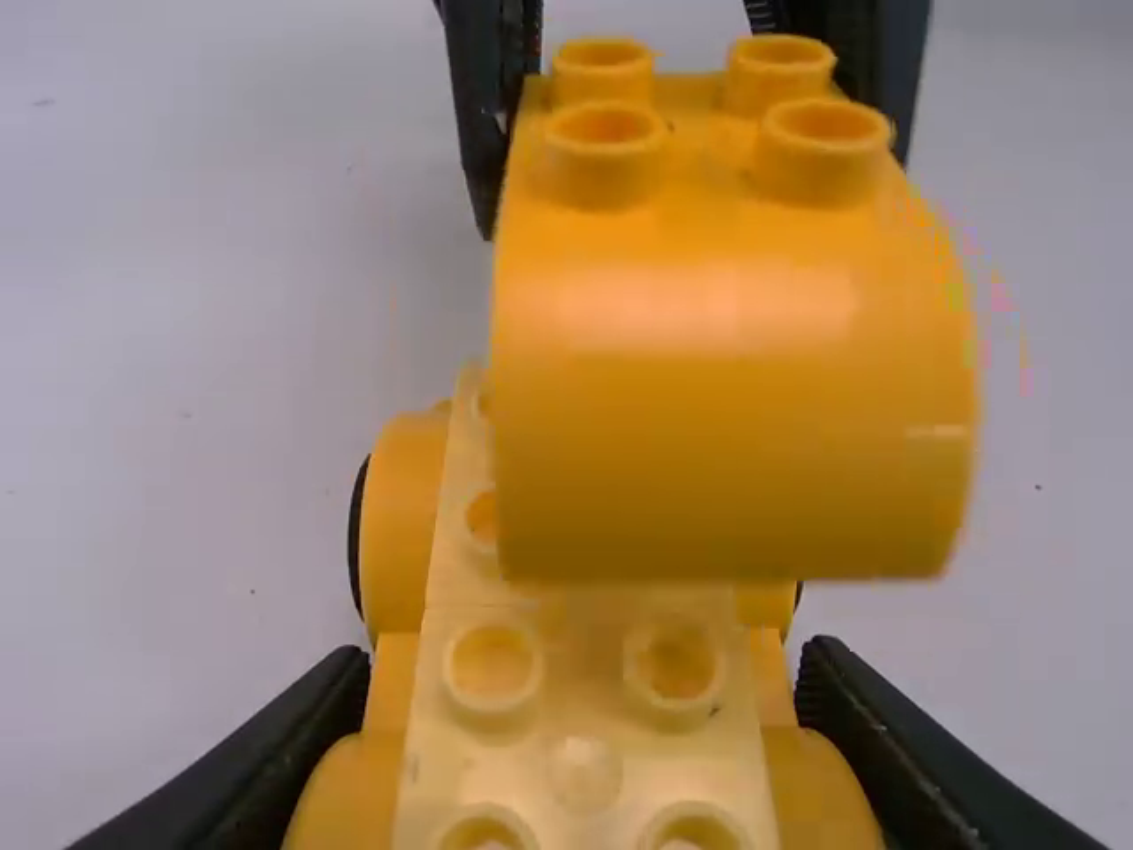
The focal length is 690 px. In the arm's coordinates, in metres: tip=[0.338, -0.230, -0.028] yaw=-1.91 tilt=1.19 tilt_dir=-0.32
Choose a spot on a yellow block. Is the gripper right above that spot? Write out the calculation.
Yellow block: pixel (726, 392)
Spot straight below the gripper: (585, 682)
Error right in the image: about 0.012 m
Error up in the image: about -0.005 m (measured in the arm's xy plane; from this camera angle, the point appears above the landing spot)
Image right, in the arm's axes = (cos(yaw), sin(yaw)) = (cos(-1.91), sin(-1.91)) = (-0.333, -0.943)
Image up, in the arm's axes = (-sin(yaw), cos(yaw)) = (0.943, -0.333)
Move = error right * image right + error up * image up = 0.012 * (-0.333, -0.943) + (-0.005) * (0.943, -0.333) = (-0.009, -0.010) m
Target = tip + move = (0.338, -0.230) + (-0.009, -0.010) = (0.329, -0.240) m
Distance to move = sqrt((-0.009)^2 + (-0.010)^2) = 0.013 m
Lined up (within 0.02 m)? 0.013 < 0.02, so yes
